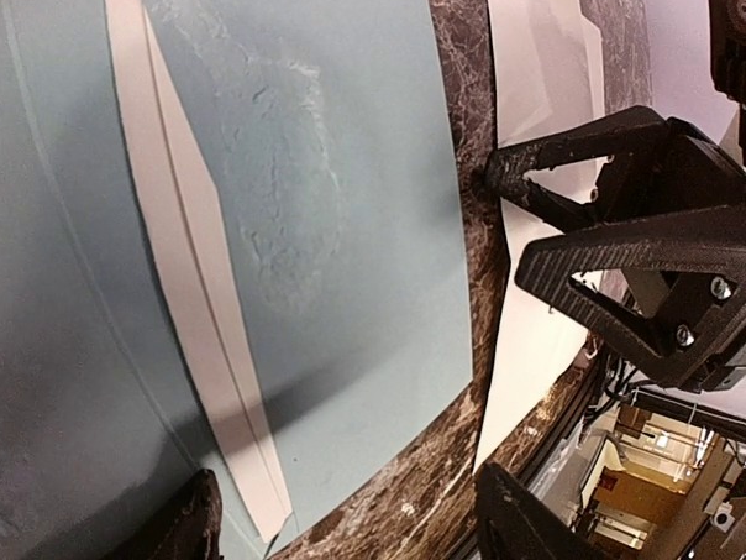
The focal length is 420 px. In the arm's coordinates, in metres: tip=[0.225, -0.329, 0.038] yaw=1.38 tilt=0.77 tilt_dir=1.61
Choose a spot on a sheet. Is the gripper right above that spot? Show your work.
Sheet: pixel (176, 189)
Where the gripper would land: (292, 447)
Error right in the picture ≈ -0.023 m
Error up in the picture ≈ 0.071 m
Picture right, in the arm's axes = (cos(yaw), sin(yaw)) = (cos(1.38), sin(1.38)) = (0.190, 0.982)
Picture up, in the arm's axes = (-sin(yaw), cos(yaw)) = (-0.982, 0.190)
Move = error right × picture right + error up × picture up = -0.023 × (0.190, 0.982) + 0.071 × (-0.982, 0.190) = (-0.074, -0.009) m
Target = tip + move = (0.225, -0.329) + (-0.074, -0.009) = (0.151, -0.338) m
Length of the move = √((-0.074)² + (-0.009)²) = 0.075 m
Lined up (within 0.02 m)? 0.075 ≥ 0.02, so no
